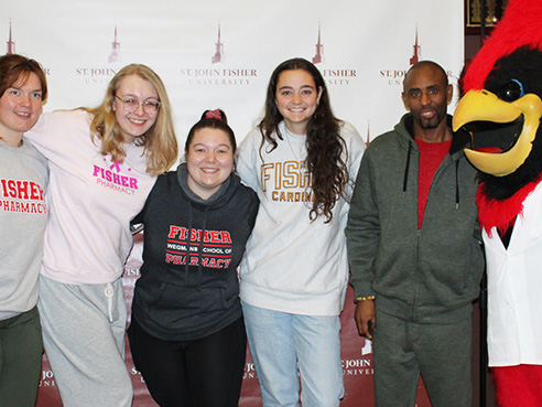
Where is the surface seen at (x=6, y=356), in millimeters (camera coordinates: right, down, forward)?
(-851, 492, 1928)

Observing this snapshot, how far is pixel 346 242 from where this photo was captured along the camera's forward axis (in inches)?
84.3

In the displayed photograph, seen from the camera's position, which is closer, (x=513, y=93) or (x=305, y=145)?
(x=513, y=93)

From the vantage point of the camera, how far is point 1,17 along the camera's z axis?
245 centimetres

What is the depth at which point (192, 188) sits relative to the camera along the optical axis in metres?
2.03

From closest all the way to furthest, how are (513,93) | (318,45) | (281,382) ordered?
(513,93) < (281,382) < (318,45)

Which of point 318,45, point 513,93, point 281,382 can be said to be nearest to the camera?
point 513,93

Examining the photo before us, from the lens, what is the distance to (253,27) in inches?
98.0

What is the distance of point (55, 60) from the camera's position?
97.6 inches

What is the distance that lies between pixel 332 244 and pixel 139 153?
754 millimetres

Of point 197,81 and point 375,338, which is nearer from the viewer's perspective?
point 375,338

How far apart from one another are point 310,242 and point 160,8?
1.23 m

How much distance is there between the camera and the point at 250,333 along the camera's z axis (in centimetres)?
211

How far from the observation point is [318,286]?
79.6 inches

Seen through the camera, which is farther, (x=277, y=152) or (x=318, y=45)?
(x=318, y=45)

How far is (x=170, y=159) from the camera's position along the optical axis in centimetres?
210

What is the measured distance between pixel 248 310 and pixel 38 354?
72cm

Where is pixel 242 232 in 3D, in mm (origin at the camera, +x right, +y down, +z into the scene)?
(-97, 99, 2033)

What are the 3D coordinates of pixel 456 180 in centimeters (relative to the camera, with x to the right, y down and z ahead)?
(64, -8, 197)

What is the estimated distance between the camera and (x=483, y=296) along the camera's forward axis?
2.31m

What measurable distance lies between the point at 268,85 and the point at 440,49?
78cm

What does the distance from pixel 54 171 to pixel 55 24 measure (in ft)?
2.64

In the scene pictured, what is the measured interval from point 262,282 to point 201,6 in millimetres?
1235
